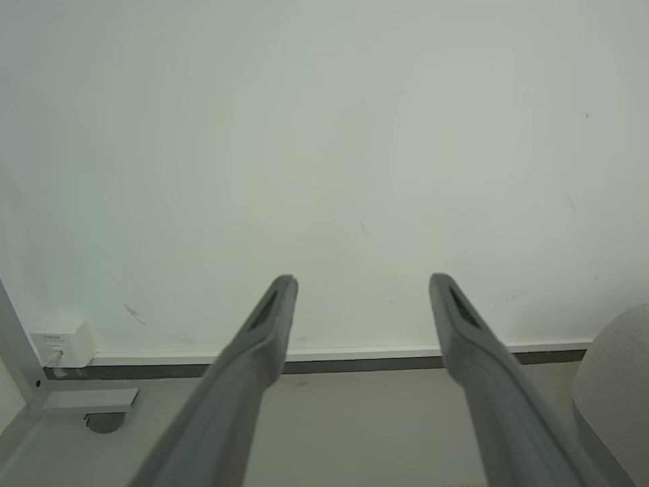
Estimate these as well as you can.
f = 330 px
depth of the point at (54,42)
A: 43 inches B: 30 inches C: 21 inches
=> C
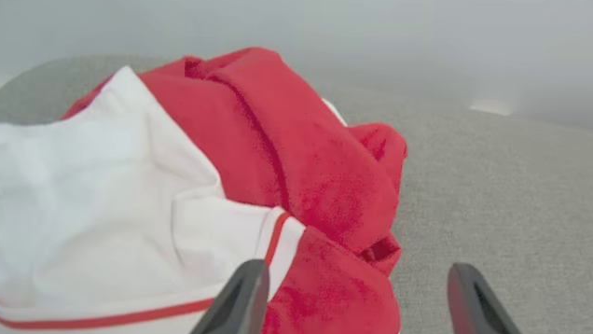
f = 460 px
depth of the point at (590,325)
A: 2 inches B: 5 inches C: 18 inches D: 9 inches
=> D
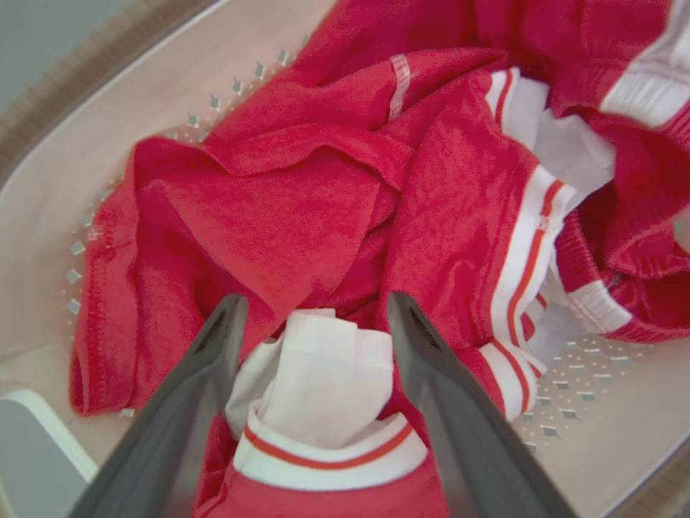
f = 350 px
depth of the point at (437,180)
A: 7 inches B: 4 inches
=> A
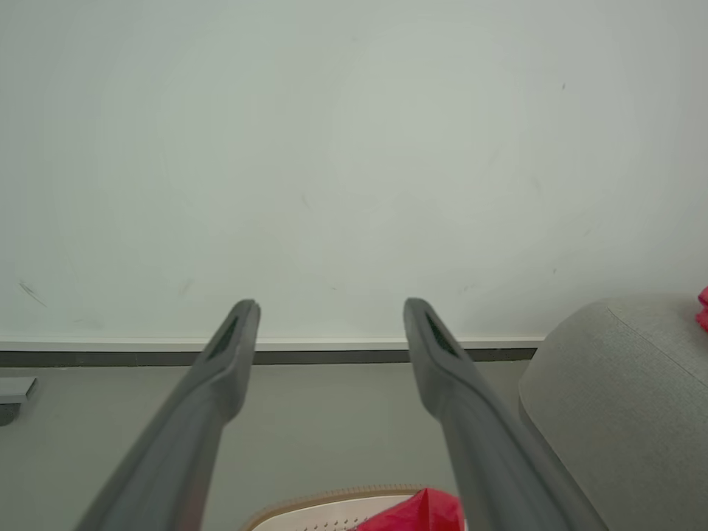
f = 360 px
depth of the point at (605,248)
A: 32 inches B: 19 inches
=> A
